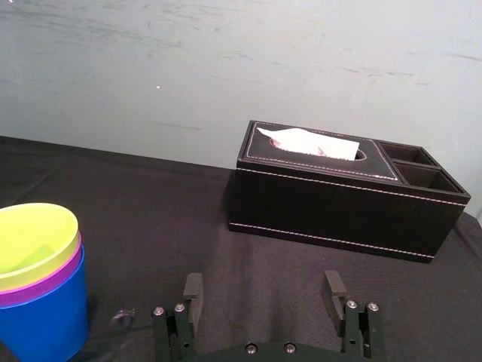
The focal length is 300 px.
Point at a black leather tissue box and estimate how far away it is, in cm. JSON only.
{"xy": [343, 192], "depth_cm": 30.8}
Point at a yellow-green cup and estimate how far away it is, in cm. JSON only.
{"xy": [34, 234], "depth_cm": 19.8}
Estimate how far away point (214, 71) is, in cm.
65.5
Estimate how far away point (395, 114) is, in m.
0.650
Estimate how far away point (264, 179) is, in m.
0.313
